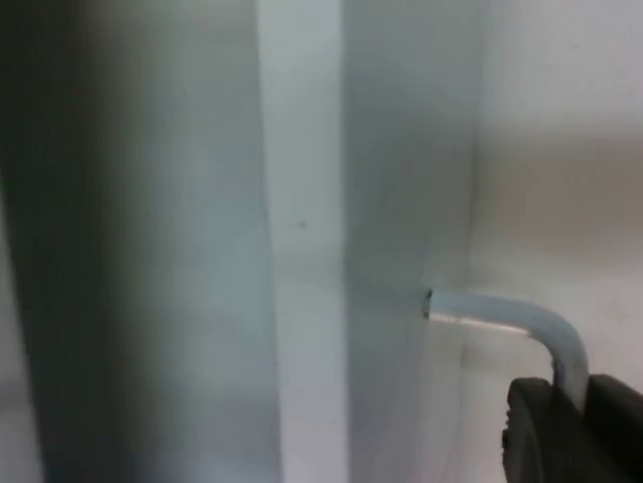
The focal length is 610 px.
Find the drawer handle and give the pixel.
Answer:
(513, 321)

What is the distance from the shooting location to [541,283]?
0.144 meters

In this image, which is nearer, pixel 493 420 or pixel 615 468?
pixel 615 468

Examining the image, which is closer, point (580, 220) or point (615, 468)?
point (615, 468)

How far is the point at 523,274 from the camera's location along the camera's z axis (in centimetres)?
14.5

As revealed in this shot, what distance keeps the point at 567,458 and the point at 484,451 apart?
82mm

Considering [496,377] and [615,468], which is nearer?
[615,468]

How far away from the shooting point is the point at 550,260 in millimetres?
142

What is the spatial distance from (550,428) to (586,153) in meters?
0.063

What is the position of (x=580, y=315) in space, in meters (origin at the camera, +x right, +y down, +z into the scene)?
(0.058, 0.014, 0.142)

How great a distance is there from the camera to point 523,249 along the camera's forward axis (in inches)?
5.65

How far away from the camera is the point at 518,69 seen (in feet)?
0.438

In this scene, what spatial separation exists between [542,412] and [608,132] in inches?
2.45

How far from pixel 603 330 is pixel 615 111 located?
0.159 ft

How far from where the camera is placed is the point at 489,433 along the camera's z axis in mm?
163

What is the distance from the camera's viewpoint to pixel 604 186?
13.2 centimetres

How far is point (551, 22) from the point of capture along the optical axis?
0.128m

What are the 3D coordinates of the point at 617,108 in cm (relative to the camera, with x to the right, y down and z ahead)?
(6.0, -2.9, 12.7)
